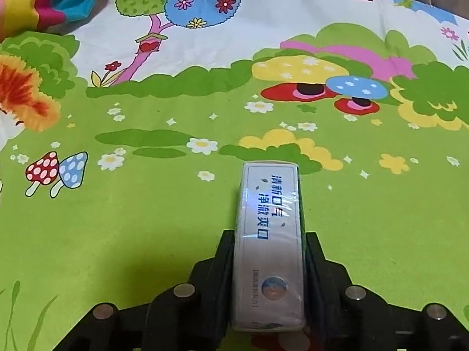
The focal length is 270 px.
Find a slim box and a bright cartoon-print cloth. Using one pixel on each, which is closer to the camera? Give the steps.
Slim box: pixel (268, 208), depth ≈ 10.7 cm
Bright cartoon-print cloth: pixel (117, 217), depth ≈ 13.5 cm
Comparison: 10.7 < 13.5
Closer: slim box
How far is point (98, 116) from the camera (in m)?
0.194
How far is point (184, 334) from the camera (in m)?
0.064
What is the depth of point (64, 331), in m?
0.088
